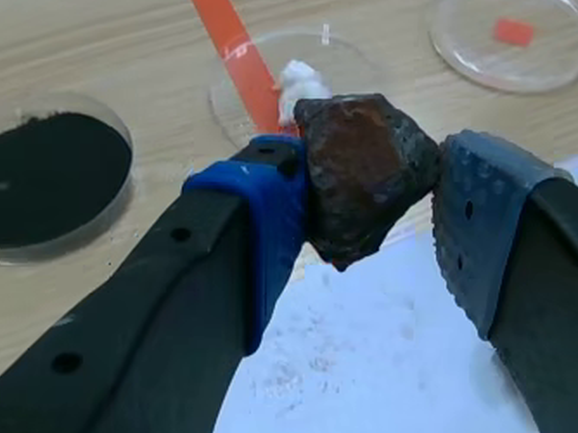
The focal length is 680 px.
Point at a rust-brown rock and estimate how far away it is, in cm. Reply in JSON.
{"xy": [371, 158], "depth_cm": 12.7}
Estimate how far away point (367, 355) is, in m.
0.264
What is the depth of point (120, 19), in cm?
38.0
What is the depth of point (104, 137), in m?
0.323
